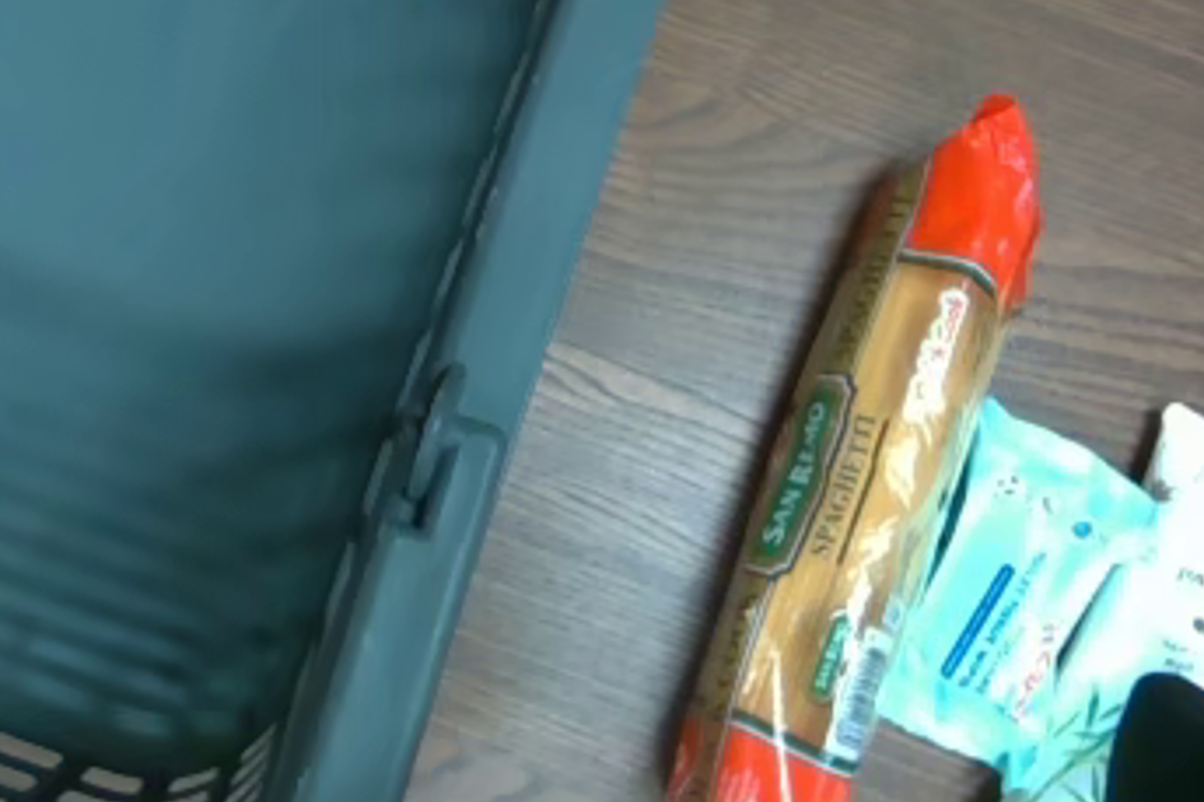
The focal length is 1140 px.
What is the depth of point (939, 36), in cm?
48.8
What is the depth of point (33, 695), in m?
0.408
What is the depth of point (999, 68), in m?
0.487
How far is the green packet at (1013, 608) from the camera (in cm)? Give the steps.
True size ≈ 12.4 cm
Edges: (961, 750), (1076, 442)
Apparent size = √((1076 - 961)² + (750 - 442)²) = 329 px
Depth = focal length × true size / apparent size = 1140 × 12.4 / 329 = 43.0 cm
